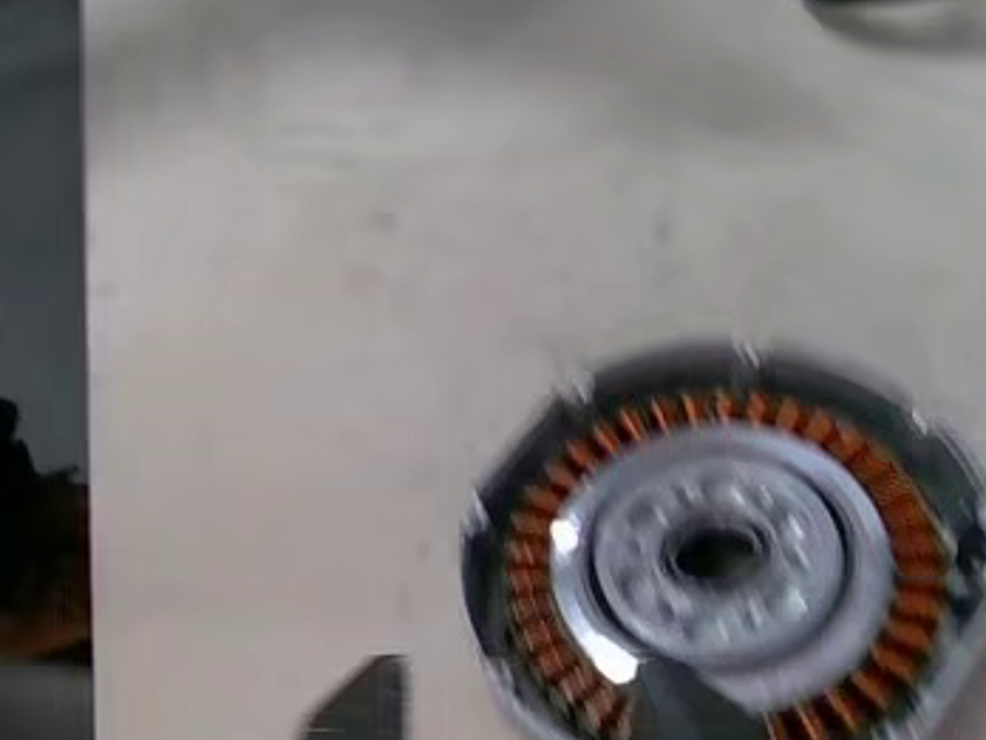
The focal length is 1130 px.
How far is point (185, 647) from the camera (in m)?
0.240
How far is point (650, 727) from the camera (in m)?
0.089
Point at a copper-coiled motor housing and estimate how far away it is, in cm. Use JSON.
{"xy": [738, 514], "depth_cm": 20.1}
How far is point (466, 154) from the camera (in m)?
0.307
